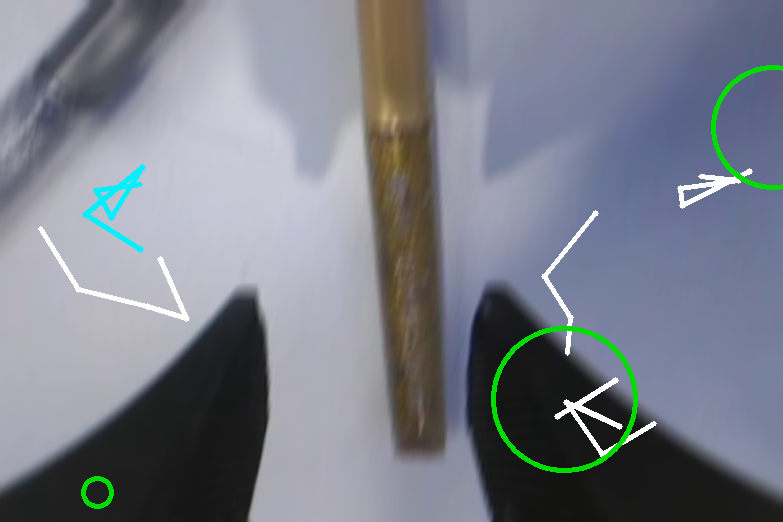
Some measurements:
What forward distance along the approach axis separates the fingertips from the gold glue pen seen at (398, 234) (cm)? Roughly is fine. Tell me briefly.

3 centimetres along the approach axis.

